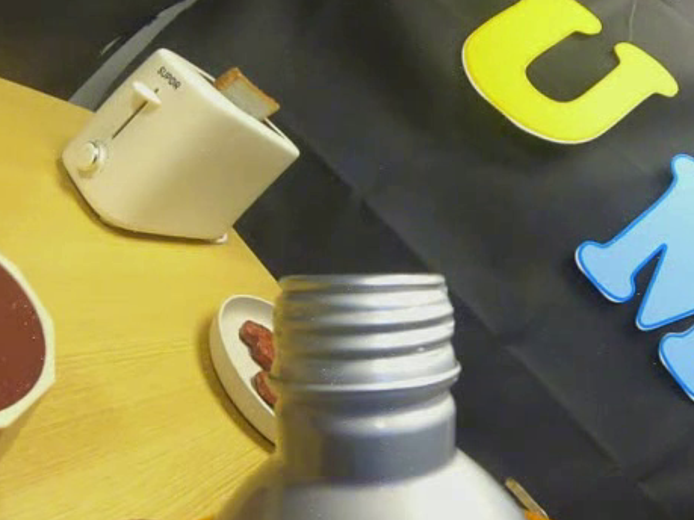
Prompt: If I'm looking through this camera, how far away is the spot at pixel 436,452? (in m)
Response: The depth is 0.076 metres.

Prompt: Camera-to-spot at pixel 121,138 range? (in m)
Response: It's about 0.390 metres away.

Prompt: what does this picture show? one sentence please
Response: a silvery threaded bottle neck is up close in front of a wooden table with a cream toaster holding bread, a white dish of reddish-brown food and part of another dish, next to a black backdrop with yellow and blue letters.

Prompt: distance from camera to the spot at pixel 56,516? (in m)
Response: About 0.157 metres.

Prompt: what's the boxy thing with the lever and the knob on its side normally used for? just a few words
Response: toasting bread

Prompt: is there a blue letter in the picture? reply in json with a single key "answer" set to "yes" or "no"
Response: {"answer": "yes"}

